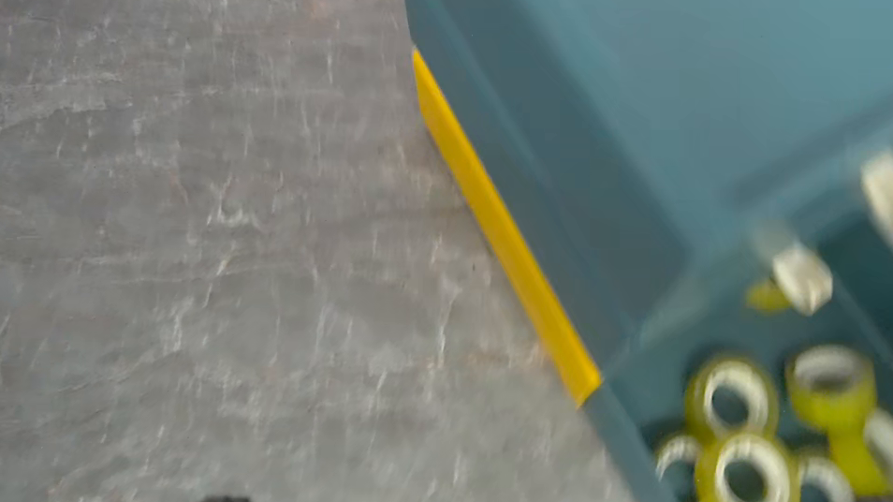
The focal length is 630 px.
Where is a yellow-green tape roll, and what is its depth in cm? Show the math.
Position in the image: (732, 374)
Edge pixels: (685, 400), (777, 392)
Span in the image = √((777 − 685)² + (400 − 392)²) = 92 px
Real span ≈ 5.2 cm
Depth = focal length × real span ÷ span in the image = 630 × 5.2 ÷ 92 = 35.6 cm
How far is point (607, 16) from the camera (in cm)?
19.1
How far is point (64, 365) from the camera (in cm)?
34.1
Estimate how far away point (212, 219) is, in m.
0.384
